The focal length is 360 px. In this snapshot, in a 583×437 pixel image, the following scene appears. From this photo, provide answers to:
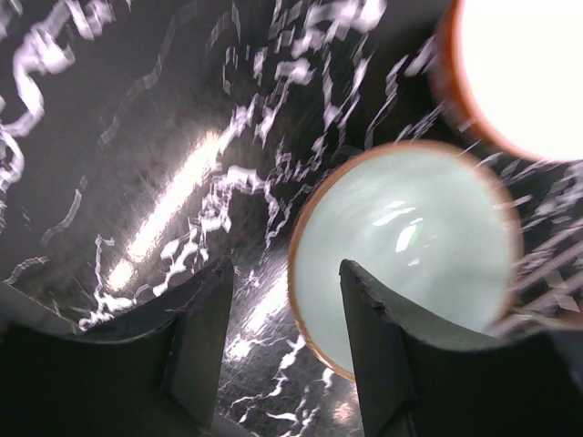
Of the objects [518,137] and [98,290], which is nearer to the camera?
[518,137]

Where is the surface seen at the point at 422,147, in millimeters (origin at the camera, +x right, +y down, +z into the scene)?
(60, -35, 164)

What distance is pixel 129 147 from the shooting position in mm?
226

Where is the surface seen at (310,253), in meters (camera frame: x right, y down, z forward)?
(0.008, 0.015, 0.165)

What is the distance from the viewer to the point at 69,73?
0.711ft

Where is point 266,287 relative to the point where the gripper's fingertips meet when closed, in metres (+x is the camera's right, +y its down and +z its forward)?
(-0.016, 0.026, 0.099)

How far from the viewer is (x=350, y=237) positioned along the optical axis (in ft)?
0.622

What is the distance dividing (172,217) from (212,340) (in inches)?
5.55

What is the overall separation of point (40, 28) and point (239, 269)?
7.52 inches

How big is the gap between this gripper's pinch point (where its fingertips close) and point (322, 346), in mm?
44

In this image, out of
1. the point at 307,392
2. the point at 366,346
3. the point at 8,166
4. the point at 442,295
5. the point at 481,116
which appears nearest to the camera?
the point at 366,346

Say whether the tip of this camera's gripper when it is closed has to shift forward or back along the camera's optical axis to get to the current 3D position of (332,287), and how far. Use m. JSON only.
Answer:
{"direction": "forward", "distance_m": 0.035}

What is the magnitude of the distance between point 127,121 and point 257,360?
7.30 inches

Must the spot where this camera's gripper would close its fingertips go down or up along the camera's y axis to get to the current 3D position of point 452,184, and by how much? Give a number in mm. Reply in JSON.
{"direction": "up", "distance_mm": 38}

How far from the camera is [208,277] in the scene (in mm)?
119

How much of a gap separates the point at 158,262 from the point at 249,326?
0.077m

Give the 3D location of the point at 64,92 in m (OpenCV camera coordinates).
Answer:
(-0.142, -0.080, 0.218)

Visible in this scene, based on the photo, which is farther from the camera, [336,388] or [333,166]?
[336,388]

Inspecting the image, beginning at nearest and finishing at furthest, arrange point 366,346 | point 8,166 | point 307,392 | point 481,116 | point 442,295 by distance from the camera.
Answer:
1. point 366,346
2. point 481,116
3. point 442,295
4. point 8,166
5. point 307,392

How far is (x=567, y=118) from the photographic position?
0.551ft

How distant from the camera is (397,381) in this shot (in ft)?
0.255

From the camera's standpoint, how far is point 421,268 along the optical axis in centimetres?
20.5

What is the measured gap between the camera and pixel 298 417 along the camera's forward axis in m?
0.266

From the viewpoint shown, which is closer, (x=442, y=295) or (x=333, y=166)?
(x=442, y=295)

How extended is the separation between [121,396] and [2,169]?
9.30 inches

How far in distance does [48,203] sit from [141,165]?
6.5 cm

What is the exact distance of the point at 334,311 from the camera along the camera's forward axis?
17.9 centimetres
